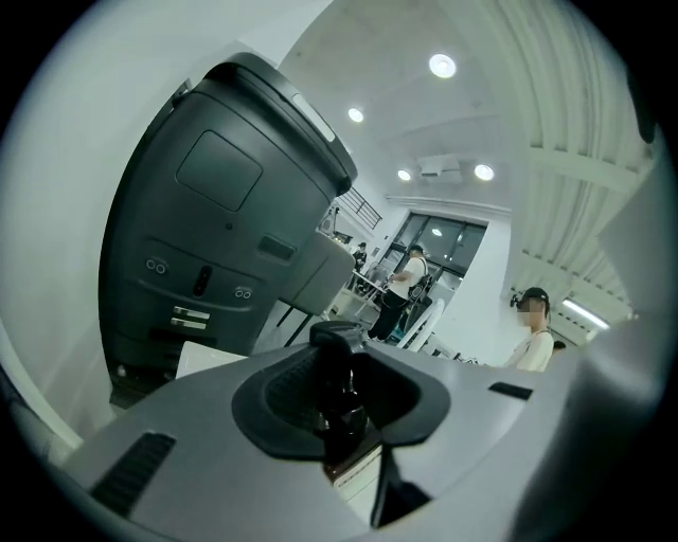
Input: the spot at (277, 234) vs the spot at (367, 142), which is further away
Output: the spot at (367, 142)
Input: Now determine: the spot at (452, 284) or the spot at (251, 157), which is farther from the camera?
Output: the spot at (452, 284)
Input: Pick the nearer of the spot at (381, 173) and the spot at (447, 216).
Output: the spot at (447, 216)
Input: I want to know how far the spot at (241, 187) is from the camera. A rough figure will do.
Output: ~0.3 m
Input: how far the spot at (381, 173) from the spot at (251, 157)
A rough figure will do.
Output: ~6.5 m
Input: Taking depth into account, what's the distance between the spot at (447, 216) and the spot at (452, 284)? A rough figure will do.
Output: ~2.3 m
